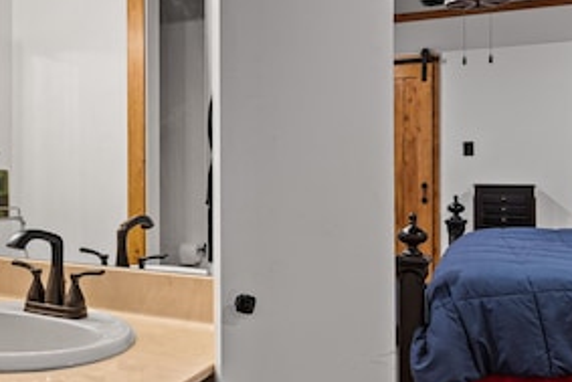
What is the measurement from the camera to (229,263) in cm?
119

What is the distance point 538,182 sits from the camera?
606 centimetres

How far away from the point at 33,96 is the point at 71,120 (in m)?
0.15

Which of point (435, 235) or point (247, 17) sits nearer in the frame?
point (247, 17)

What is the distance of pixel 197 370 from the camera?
1.19 metres

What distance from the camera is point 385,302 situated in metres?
1.28

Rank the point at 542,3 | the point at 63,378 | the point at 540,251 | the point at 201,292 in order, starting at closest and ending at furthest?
the point at 63,378, the point at 201,292, the point at 540,251, the point at 542,3

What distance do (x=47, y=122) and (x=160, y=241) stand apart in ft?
1.65

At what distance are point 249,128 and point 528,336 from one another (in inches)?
66.1

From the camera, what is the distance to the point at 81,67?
174 centimetres

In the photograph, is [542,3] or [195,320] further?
[542,3]

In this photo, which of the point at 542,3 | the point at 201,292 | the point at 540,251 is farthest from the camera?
the point at 542,3

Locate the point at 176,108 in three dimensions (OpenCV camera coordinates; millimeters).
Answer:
(-275, -207, 1610)

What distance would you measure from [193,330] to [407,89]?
201 inches

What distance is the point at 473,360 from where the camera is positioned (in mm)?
2505

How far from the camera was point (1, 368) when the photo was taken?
1069 millimetres

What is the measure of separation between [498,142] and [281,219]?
17.3ft

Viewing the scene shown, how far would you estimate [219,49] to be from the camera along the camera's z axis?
3.91 ft

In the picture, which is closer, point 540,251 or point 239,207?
point 239,207

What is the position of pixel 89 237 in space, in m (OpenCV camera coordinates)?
(-0.52, 0.13, 1.68)

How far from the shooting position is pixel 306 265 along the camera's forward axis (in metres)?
1.21

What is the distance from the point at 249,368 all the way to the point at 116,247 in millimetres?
607

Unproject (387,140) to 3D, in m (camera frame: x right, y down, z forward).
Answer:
(0.18, -0.09, 1.29)
